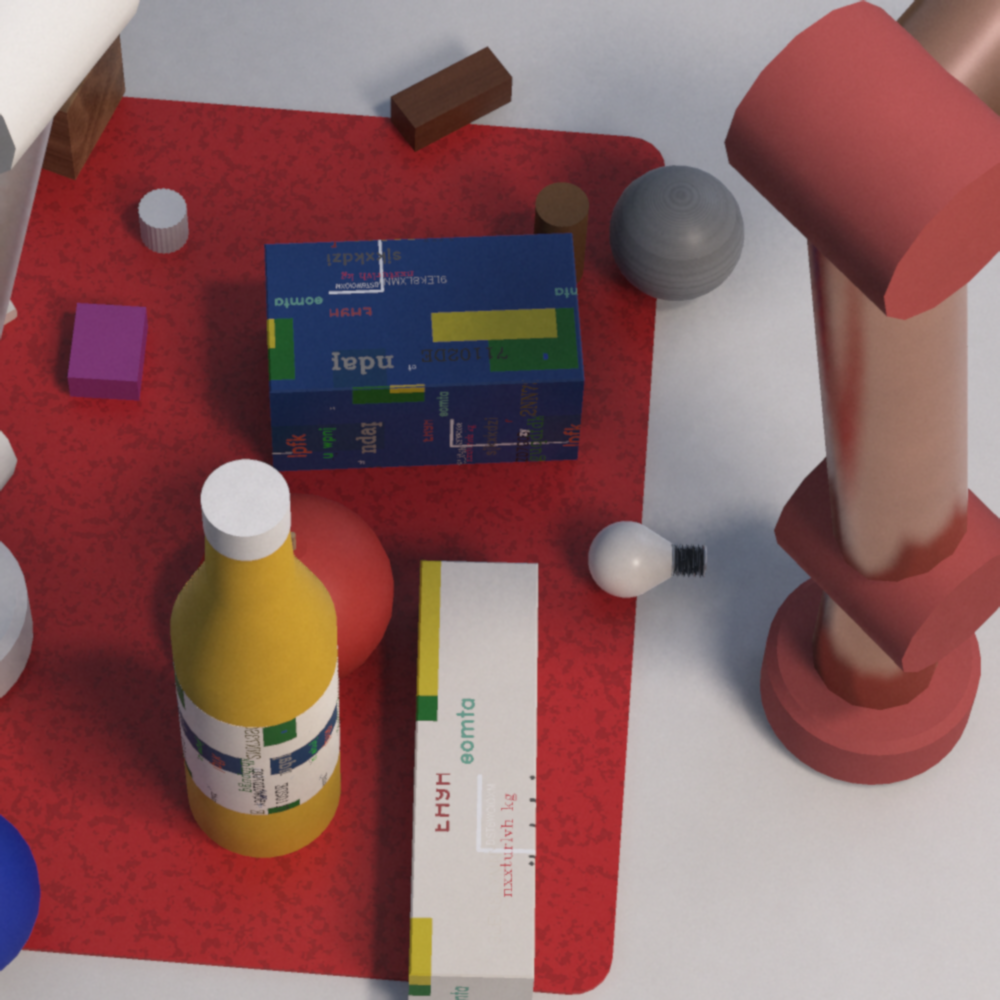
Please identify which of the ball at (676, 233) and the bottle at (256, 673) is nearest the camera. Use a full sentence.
Between the ball at (676, 233) and the bottle at (256, 673), the one more in the foreground is the bottle.

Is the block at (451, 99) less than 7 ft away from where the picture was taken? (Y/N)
Y.

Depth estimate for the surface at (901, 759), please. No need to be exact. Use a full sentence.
The surface at (901, 759) has a depth from the camera of 5 ft.

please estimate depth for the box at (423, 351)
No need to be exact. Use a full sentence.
From the viewpoint of this photo, the box at (423, 351) is 5 ft away.

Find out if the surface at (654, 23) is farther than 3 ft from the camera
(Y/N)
Y.

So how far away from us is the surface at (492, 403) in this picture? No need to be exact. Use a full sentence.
Seen from the camera, the surface at (492, 403) lies at a depth of 5 ft.

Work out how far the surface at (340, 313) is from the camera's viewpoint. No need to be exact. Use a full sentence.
The depth of the surface at (340, 313) is 5 ft.

